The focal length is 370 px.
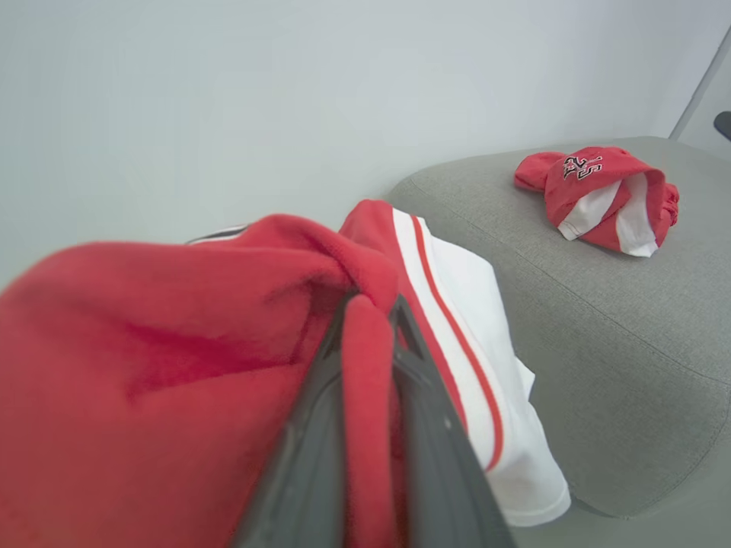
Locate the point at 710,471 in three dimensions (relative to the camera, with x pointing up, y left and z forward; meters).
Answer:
(-0.207, -0.362, 0.357)

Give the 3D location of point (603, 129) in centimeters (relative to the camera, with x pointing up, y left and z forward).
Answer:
(40.9, -67.1, 103.8)

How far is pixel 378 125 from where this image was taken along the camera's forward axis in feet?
1.997

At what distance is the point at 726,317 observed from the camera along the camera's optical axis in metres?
0.385

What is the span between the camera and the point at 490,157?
2.289 feet

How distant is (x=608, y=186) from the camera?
421 mm

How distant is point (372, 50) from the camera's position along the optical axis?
1.733ft

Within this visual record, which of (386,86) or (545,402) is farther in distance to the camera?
(386,86)

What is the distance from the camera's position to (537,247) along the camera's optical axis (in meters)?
0.469

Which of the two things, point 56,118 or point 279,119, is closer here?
point 56,118

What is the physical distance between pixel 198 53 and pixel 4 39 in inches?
6.63

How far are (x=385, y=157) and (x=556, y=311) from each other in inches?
15.08

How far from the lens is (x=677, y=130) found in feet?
3.686

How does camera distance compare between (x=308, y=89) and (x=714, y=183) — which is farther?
(x=714, y=183)

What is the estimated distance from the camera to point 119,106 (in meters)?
0.397

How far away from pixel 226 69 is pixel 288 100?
8.7 centimetres

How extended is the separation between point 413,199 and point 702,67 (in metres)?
1.113

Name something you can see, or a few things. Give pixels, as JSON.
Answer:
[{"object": "red cloth", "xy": [149, 365]}]
